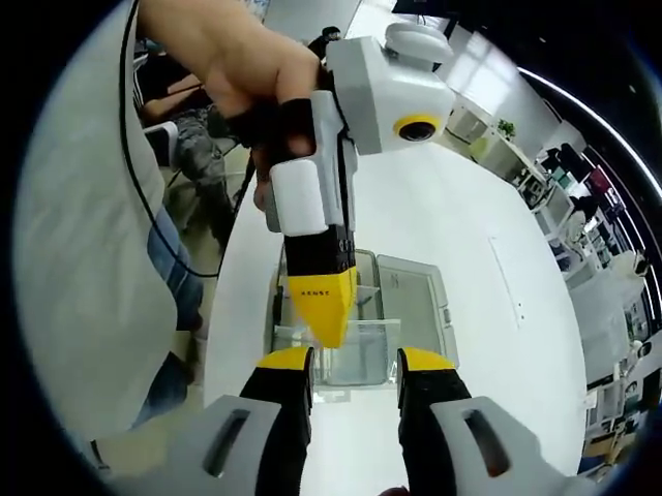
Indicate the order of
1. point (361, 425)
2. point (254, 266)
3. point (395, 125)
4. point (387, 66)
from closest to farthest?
point (387, 66), point (395, 125), point (361, 425), point (254, 266)

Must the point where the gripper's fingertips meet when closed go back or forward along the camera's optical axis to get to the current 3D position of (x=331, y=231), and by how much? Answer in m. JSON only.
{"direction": "back", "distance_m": 0.034}

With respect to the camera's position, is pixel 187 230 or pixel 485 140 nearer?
pixel 187 230

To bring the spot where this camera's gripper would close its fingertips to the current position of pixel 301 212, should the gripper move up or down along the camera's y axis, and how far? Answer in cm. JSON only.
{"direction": "up", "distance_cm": 7.1}

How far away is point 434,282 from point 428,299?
3.0 centimetres

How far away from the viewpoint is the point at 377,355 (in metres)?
0.226

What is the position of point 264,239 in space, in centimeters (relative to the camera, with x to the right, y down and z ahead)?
(-11.9, -1.6, 29.7)

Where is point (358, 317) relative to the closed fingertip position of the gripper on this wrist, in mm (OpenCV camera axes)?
(3, 33, 151)

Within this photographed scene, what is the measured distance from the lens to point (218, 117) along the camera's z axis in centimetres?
68.9

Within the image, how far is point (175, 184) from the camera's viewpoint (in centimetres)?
105.3

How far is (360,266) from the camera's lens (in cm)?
29.7

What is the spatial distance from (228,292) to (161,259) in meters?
0.117

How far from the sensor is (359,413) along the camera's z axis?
20.5cm

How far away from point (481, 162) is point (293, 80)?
410.3 cm

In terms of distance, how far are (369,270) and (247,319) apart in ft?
0.550

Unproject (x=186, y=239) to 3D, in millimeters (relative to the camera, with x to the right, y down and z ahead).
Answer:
(-884, -63, 959)

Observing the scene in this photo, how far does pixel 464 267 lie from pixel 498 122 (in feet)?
15.233

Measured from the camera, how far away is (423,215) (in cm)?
44.7

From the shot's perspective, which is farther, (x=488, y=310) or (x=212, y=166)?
(x=212, y=166)

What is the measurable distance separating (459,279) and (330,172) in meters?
0.375

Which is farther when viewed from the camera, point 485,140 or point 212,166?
point 485,140

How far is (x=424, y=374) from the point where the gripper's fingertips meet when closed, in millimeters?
56

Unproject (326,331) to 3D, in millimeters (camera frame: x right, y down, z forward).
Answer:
(-11, 42, 108)

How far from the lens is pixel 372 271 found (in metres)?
0.280

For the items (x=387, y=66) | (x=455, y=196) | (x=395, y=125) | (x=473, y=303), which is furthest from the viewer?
(x=455, y=196)

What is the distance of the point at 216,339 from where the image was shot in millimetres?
203

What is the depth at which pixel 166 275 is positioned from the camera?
23.4cm
